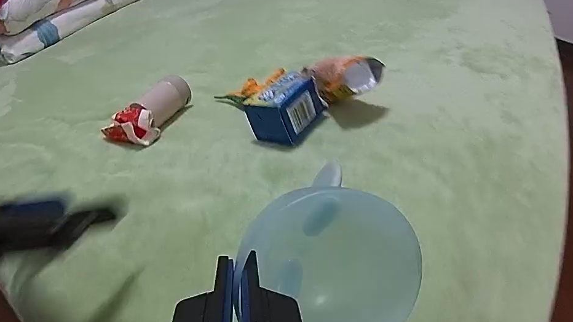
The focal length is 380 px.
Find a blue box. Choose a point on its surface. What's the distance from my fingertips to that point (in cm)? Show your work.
Where the fingertips would meet: pixel (241, 279), depth ≈ 12.9 cm
Blue box: pixel (283, 113), depth ≈ 36.9 cm
Forward = object depth - fingertip depth = 36.9 - 12.9 = 24.0 cm
Right of the fingertips ≈ 4.4 cm
Down from the fingertips ≈ -9.8 cm
Total distance = sqrt(forward^2 + right^2 + down^2) = sqrt(24.0^2 + 4.4^2 + (-9.8)^2) = 26.3 cm
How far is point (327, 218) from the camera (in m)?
0.144
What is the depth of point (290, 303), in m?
0.096
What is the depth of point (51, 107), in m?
0.647
